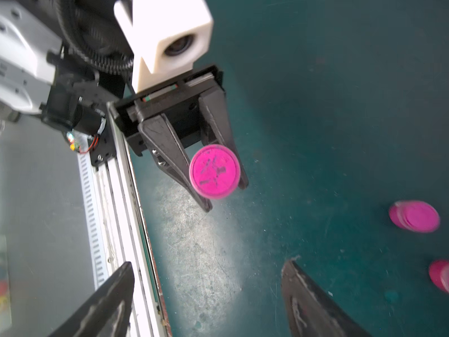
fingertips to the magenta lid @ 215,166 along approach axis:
4.3 centimeters
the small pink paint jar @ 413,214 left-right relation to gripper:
right
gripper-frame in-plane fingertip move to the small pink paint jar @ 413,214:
right by 25.5 centimeters, down by 6.8 centimeters
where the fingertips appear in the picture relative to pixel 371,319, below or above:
above
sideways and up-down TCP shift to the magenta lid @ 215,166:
right by 0.6 centimeters, up by 3.4 centimeters
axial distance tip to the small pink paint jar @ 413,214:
12.1 centimeters
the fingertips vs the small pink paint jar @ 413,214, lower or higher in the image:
lower
